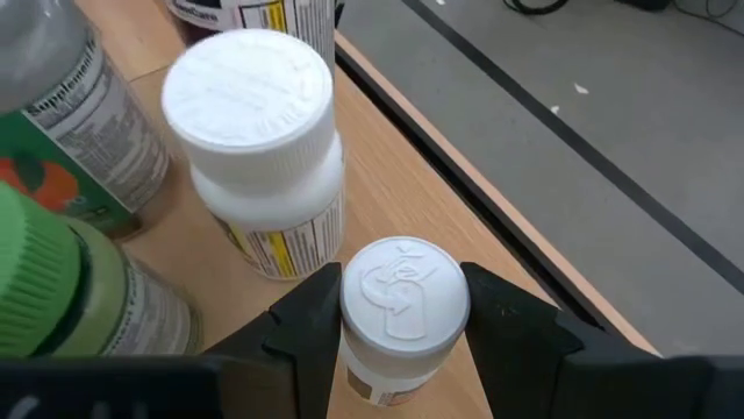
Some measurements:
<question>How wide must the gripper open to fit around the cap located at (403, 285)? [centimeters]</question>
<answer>approximately 3.2cm</answer>
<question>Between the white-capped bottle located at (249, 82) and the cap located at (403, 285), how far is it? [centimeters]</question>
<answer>approximately 6.5cm</answer>
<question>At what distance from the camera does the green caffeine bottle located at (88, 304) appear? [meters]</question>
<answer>approximately 0.089m</answer>
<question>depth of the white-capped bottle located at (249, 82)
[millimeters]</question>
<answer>approximately 96mm</answer>
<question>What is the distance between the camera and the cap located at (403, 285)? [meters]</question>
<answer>approximately 0.095m</answer>
